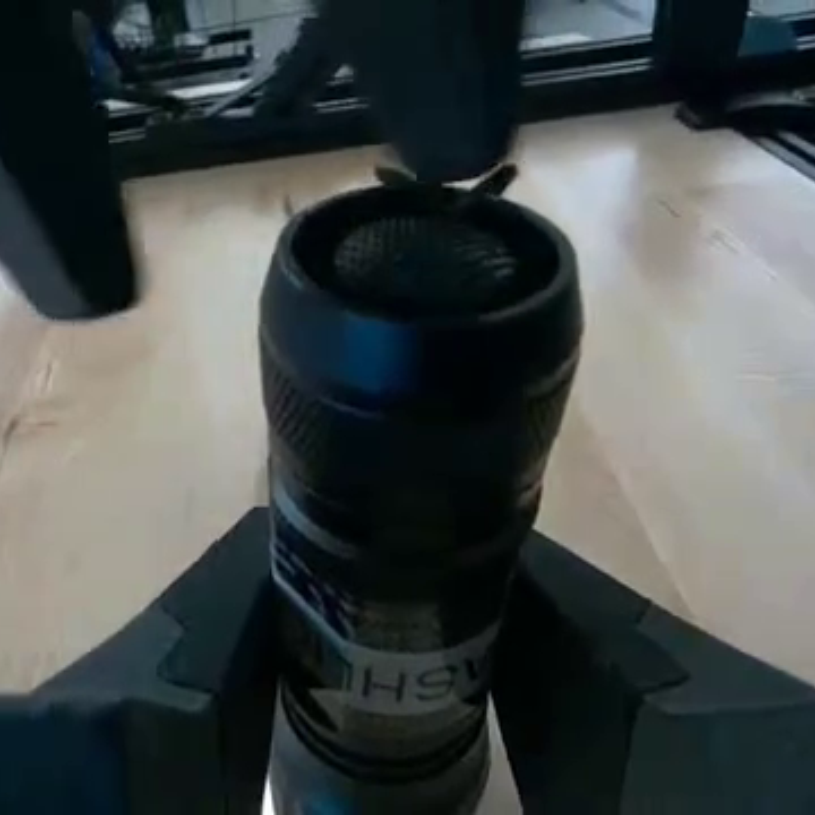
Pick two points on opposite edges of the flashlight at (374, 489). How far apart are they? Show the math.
Real span ≈ 2.7 cm
Edge pixels: (270, 489), (539, 489)
Apparent span = 539 - 270 = 269 px
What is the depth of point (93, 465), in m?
0.236
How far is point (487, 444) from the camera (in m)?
0.065
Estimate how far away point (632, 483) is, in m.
0.204
